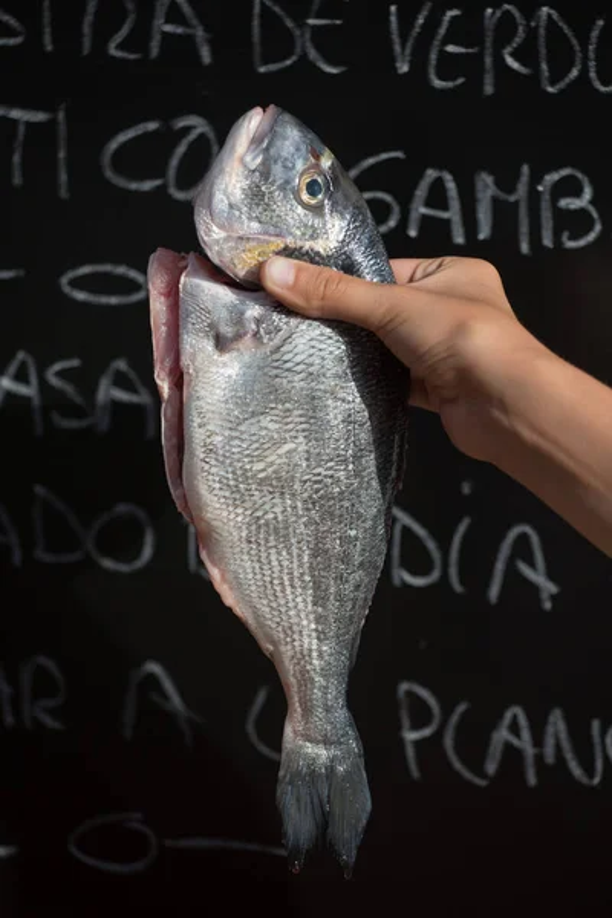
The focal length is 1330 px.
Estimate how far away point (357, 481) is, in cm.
59.2
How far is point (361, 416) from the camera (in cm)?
58.8
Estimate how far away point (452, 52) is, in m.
0.851
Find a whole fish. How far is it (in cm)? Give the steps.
Position in the image: (283, 442)
Edges: (253, 112), (345, 865)
Span in the image = √((345 − 253)² + (865 − 112)²) = 759 px
True span ≈ 33.5 cm
Depth = focal length × true span / span in the image = 1330 × 33.5 / 759 = 58.7 cm
